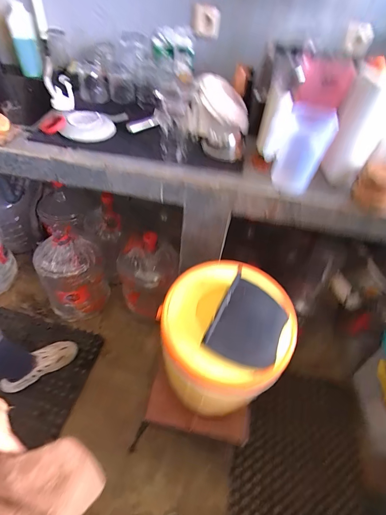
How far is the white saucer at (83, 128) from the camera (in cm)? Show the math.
Edge pixels: (59, 131), (115, 134)
Actual size ≈ 17.1 cm
Size in the image = √((115 - 59)² + (134 - 131)²) = 56 px
Focal length ≈ 290 px
Distance = focal length × actual size / size in the image = 290 × 17.1 / 56 = 88.6 cm
